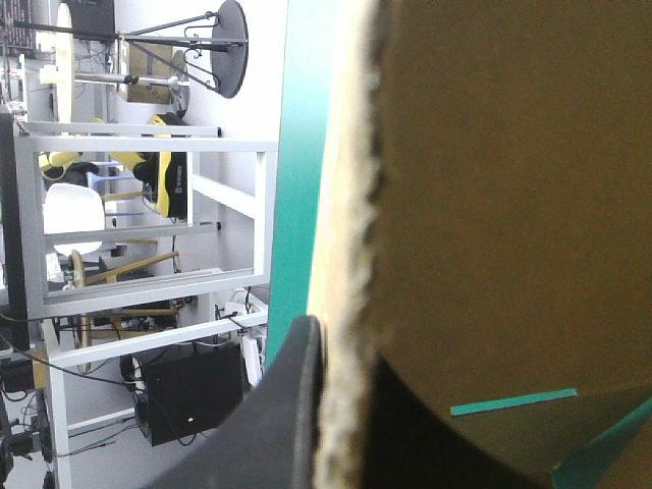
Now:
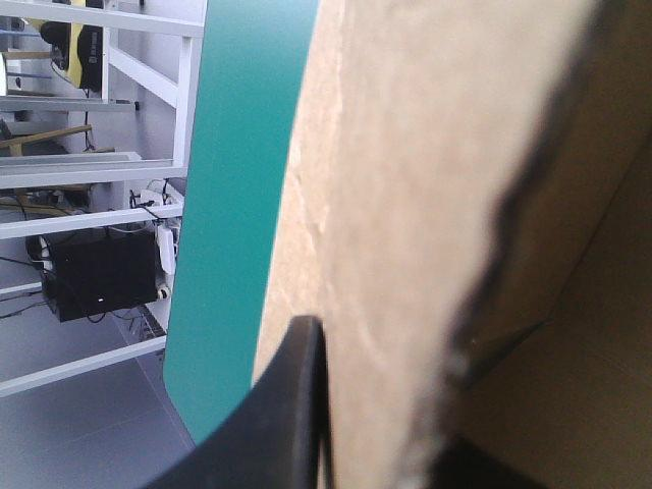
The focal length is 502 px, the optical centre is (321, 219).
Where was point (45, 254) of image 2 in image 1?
[137, 374]
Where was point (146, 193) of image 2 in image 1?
[230, 305]
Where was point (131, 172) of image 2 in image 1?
[216, 283]
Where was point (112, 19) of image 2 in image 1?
[194, 144]
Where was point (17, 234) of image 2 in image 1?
[112, 355]
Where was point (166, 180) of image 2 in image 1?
[248, 290]
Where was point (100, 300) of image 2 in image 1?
[190, 420]
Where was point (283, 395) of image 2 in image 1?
on the gripper
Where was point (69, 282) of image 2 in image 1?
[160, 402]
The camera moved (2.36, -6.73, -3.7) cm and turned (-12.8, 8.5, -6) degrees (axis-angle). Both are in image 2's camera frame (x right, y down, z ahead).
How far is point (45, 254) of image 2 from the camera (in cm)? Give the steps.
Match in image 1: (137, 374)
Lens distortion: small
Without the rotation = (137, 374) rotated by (12.8, -8.5, 6) degrees = (46, 239)
Disparity in y = 239 - 254 = -15 px
Pixels from centre = 239 - 219 = 20 px
Depth = (focal length * move down - pixels from centre * move ahead) / disparity = (502 * (-6.73) - 20 * (-3.7)) / (-15) = (-3378.46 - (-74)) / (-15) = -3304.46 / (-15) = 220.3 cm
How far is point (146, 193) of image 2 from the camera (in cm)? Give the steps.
Match in image 1: (230, 305)
Lens distortion: small
Without the rotation = (230, 305) rotated by (12.8, -8.5, 6) degrees = (149, 179)
Disparity in y = 179 - 193 = -14 px
Pixels from centre = 179 - 219 = -40 px
Depth = (focal length * move down - pixels from centre * move ahead) / disparity = (502 * (-6.73) - (-40) * (-3.7)) / (-14) = (-3378.46 - 148) / (-14) = -3526.46 / (-14) = 251.9 cm
